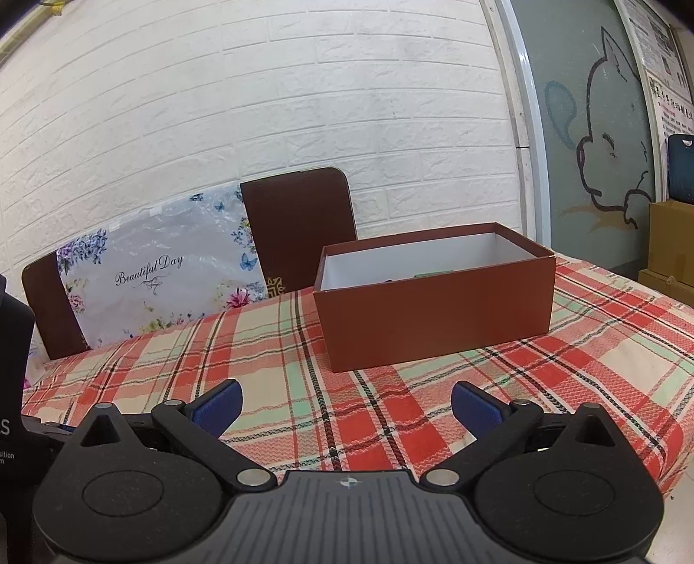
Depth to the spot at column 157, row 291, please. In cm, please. 58.0
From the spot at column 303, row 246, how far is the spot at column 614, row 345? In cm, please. 56.1
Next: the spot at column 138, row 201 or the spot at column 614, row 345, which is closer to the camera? spot at column 614, row 345
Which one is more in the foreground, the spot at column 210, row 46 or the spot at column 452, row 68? spot at column 210, row 46
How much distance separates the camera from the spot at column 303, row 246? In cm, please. 63.5
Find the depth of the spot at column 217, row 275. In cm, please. 60.6
